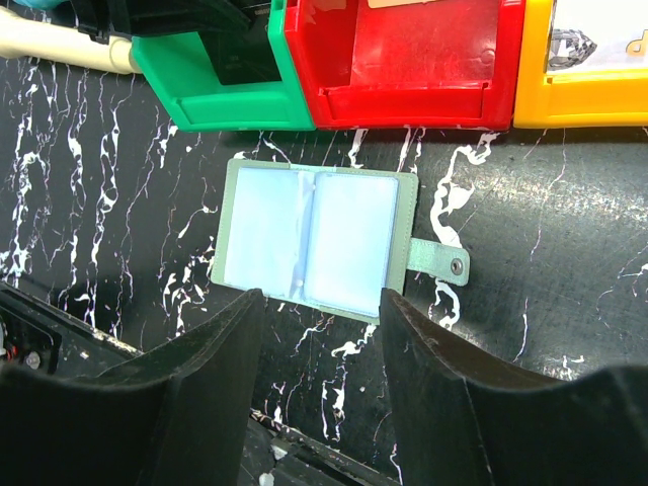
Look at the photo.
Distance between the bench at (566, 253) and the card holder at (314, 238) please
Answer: 16.1 centimeters
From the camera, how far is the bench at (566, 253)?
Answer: 23.2 centimeters
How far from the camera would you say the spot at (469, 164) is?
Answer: 25.4 centimeters
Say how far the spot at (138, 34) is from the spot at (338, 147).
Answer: 15.2 centimeters
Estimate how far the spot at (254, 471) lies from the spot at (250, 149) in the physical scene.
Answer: 26.6 centimeters
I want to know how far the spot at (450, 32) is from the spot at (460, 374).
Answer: 25.0 centimeters
